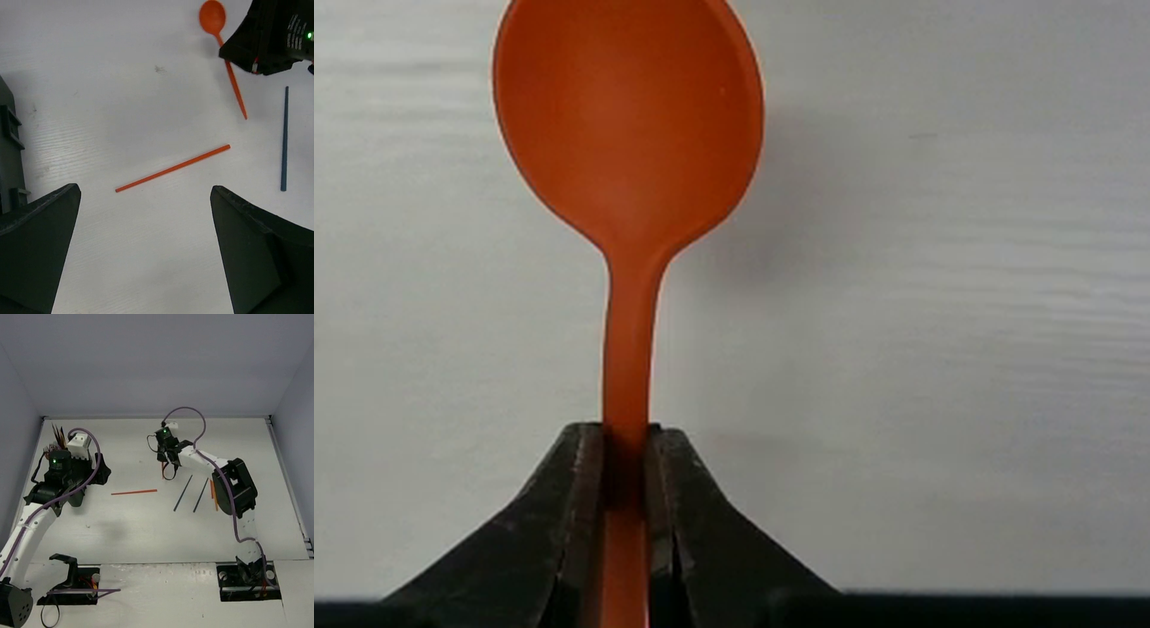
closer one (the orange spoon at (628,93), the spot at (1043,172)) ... the orange spoon at (628,93)
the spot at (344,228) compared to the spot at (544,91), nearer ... the spot at (544,91)
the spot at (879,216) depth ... 7.3 inches
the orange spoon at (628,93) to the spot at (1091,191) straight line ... 3.7 inches
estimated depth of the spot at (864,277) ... 7.3 inches
